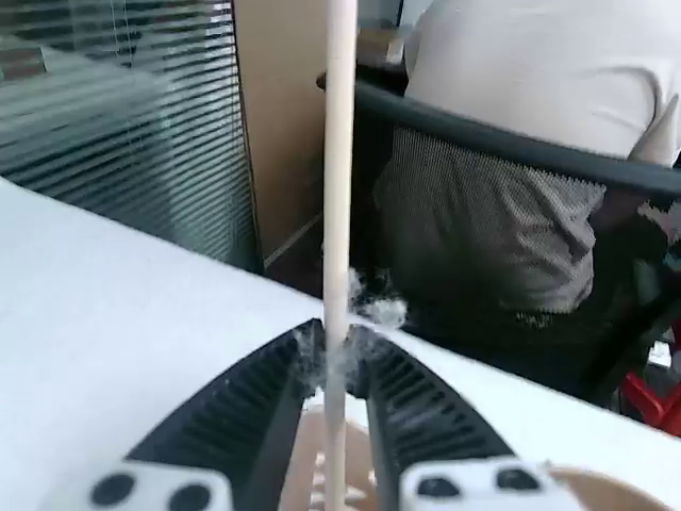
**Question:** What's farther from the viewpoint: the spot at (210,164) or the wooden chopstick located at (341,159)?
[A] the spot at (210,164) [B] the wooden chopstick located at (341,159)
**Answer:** A

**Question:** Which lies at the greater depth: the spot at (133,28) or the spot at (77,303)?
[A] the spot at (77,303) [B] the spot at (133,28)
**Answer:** B

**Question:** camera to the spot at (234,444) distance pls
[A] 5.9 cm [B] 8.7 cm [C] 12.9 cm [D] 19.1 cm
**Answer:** B

